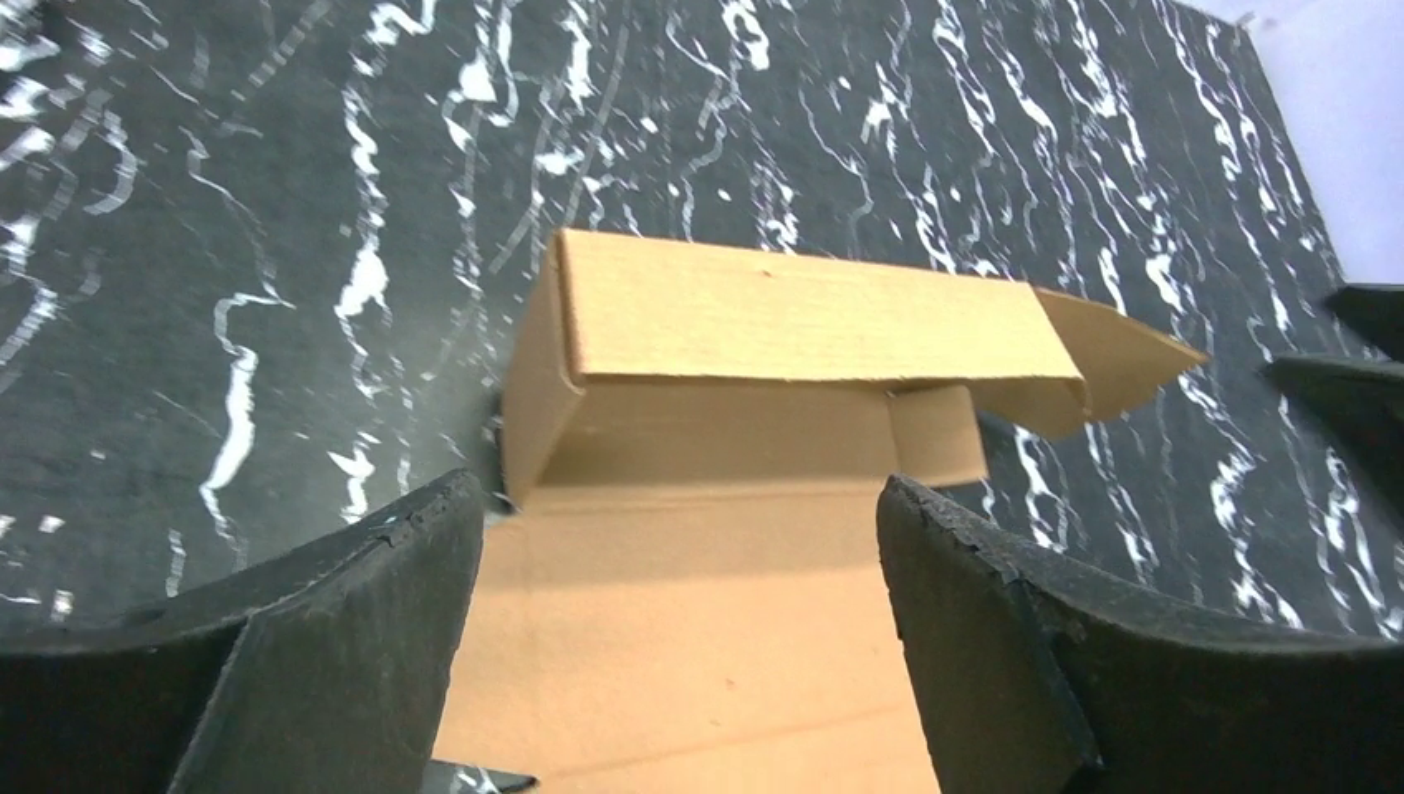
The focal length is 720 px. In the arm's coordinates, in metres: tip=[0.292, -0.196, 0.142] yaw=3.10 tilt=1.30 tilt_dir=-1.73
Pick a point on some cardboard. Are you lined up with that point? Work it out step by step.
Cardboard: pixel (739, 379)
Spot straight below the gripper: (543, 577)
Error right in the picture ≈ 0.029 m
Error up in the picture ≈ 0.041 m
Picture right, in the arm's axes = (cos(yaw), sin(yaw)) = (cos(3.10), sin(3.10)) = (-0.999, 0.042)
Picture up, in the arm's axes = (-sin(yaw), cos(yaw)) = (-0.042, -0.999)
Move = error right * picture right + error up * picture up = 0.029 * (-0.999, 0.042) + 0.041 * (-0.042, -0.999) = (-0.031, -0.040) m
New position = tip + move = (0.292, -0.196) + (-0.031, -0.040) = (0.261, -0.236) m
Distance to move = sqrt((-0.031)^2 + (-0.040)^2) = 0.051 m
Lined up (within 0.02 m)? 0.051 >= 0.02, so no
